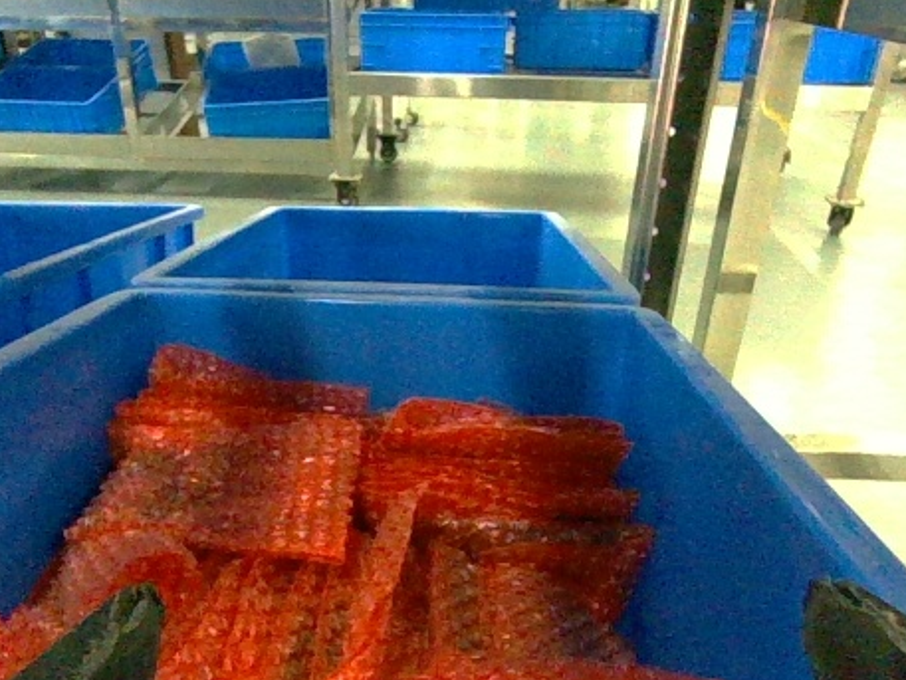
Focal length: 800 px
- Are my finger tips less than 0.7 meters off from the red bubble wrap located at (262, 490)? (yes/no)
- yes
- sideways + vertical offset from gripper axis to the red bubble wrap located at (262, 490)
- left: 0.084 meters; down: 0.154 meters
